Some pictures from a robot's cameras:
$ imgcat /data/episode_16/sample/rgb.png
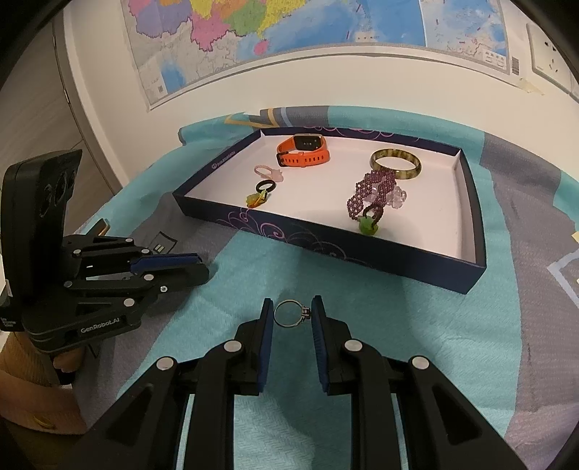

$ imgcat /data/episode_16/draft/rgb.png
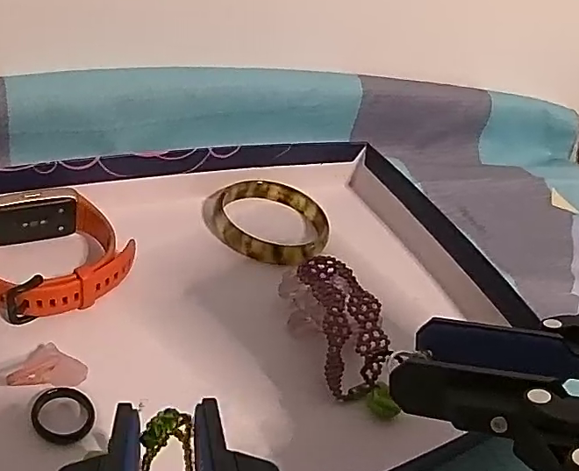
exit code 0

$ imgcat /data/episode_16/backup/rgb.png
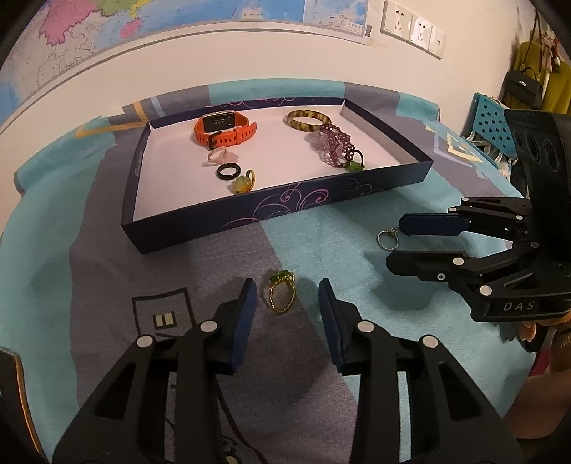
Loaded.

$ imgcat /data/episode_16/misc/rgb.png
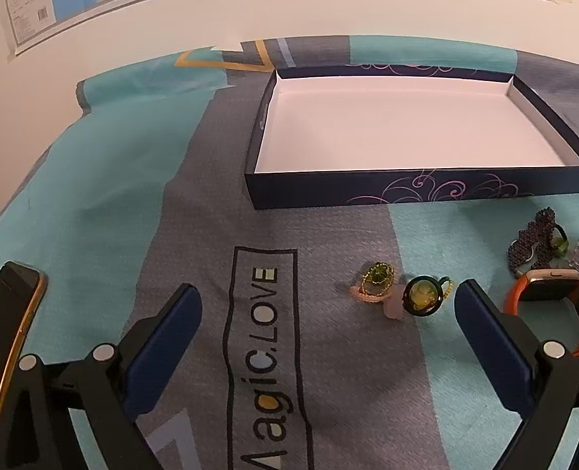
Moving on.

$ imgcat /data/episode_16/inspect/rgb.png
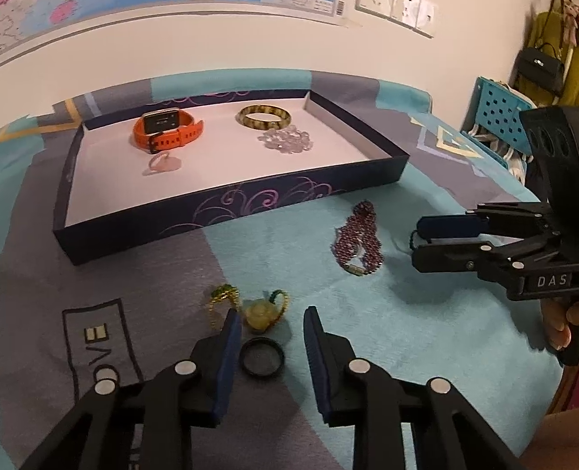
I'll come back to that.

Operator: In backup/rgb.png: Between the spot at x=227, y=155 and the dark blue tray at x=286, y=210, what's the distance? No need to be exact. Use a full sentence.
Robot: In the real scene, the spot at x=227, y=155 and the dark blue tray at x=286, y=210 are separated by 0.09 m, point to point.
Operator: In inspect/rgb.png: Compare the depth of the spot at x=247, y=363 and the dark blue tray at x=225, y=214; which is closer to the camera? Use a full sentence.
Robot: The nearer to the camera, of the spot at x=247, y=363 and the dark blue tray at x=225, y=214, is the spot at x=247, y=363.
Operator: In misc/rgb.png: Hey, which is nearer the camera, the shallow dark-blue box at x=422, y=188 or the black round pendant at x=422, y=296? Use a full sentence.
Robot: Between the shallow dark-blue box at x=422, y=188 and the black round pendant at x=422, y=296, the one that comes first in depth is the black round pendant.
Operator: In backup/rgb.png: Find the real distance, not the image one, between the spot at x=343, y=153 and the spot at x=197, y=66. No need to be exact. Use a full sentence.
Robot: The spot at x=343, y=153 and the spot at x=197, y=66 sit about 0.26 m from each other.
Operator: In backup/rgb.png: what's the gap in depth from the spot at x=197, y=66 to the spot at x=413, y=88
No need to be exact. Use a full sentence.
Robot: The depth of the spot at x=413, y=88 exceeds that of the spot at x=197, y=66 by 0.16 m.
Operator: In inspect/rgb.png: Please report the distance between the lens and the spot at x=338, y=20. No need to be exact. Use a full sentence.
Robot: Seen from the camera, the spot at x=338, y=20 lies at a depth of 0.36 m.
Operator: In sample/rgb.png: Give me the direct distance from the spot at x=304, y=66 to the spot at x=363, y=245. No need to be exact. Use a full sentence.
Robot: The spot at x=363, y=245 lies at a distance from the spot at x=304, y=66 of about 0.34 m.
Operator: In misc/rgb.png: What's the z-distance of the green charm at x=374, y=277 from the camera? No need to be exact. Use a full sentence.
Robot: The camera sees the green charm at x=374, y=277 at a depth of 0.17 m.
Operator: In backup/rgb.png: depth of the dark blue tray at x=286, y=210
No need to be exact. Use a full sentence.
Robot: Looking through the camera, the dark blue tray at x=286, y=210 is about 0.16 m away.
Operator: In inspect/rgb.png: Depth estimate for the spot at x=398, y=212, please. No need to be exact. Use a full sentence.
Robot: The range from the camera to the spot at x=398, y=212 is 0.22 m.
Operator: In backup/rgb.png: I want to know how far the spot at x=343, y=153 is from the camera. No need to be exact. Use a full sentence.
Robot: Along the camera's viewing axis, the spot at x=343, y=153 is 0.22 m out.
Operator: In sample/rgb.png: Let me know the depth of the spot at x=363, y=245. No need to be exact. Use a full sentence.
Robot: Relative to the camera, the spot at x=363, y=245 sits at a depth of 0.14 m.
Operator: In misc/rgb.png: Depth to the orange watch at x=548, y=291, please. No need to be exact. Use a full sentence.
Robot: The depth at the orange watch at x=548, y=291 is 0.14 m.
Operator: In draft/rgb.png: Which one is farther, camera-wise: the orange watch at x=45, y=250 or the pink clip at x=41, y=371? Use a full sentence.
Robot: Comparing how far the orange watch at x=45, y=250 and the pink clip at x=41, y=371 are from the camera, the farther is the orange watch.
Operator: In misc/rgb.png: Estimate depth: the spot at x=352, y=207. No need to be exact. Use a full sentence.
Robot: The spot at x=352, y=207 has a depth from the camera of 0.21 m.
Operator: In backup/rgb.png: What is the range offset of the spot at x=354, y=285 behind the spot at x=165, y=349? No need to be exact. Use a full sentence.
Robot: The depth of the spot at x=354, y=285 exceeds that of the spot at x=165, y=349 by 0.07 m.
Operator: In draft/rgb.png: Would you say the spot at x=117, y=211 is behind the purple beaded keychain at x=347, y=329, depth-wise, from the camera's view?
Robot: Yes
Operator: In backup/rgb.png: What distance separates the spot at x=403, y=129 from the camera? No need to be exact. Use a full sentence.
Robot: The estimated depth of the spot at x=403, y=129 from the camera is 0.33 m.
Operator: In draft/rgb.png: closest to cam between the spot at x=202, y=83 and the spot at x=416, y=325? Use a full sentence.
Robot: From the camera's viewpoint, the closer of the spot at x=202, y=83 and the spot at x=416, y=325 is the spot at x=416, y=325.
